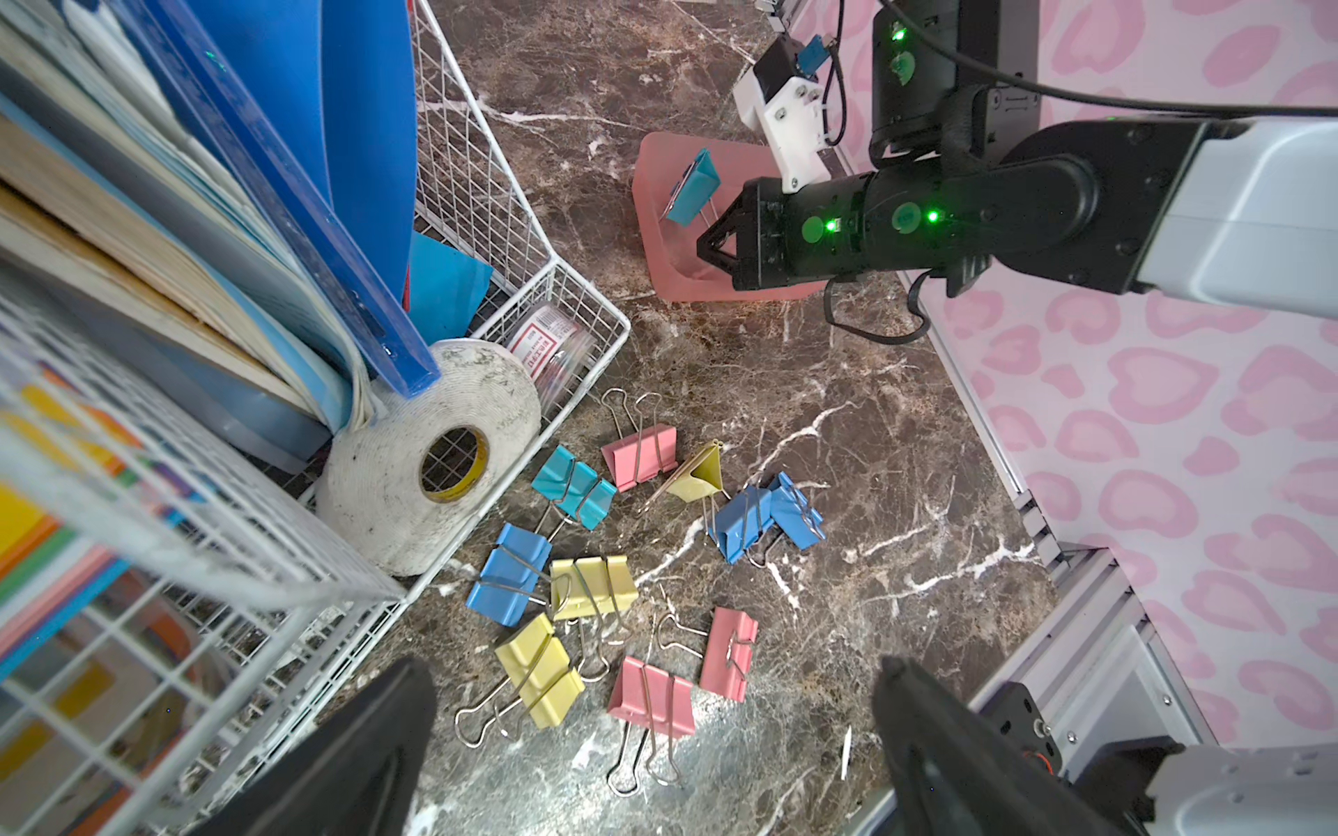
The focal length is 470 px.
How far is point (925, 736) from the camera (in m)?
0.082
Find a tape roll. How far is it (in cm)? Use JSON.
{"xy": [397, 520], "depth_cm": 22.3}
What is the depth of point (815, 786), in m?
0.327
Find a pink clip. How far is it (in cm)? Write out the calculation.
Position in the image: (643, 683)
Opposite edges: (615, 684), (693, 715)
Apparent size = √((693 - 615)² + (715 - 684)²) = 84 px
Actual size ≈ 5.5 cm
Depth = focal length · actual size / apparent size = 470 · 5.5 / 84 = 30.8 cm
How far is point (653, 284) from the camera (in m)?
0.396
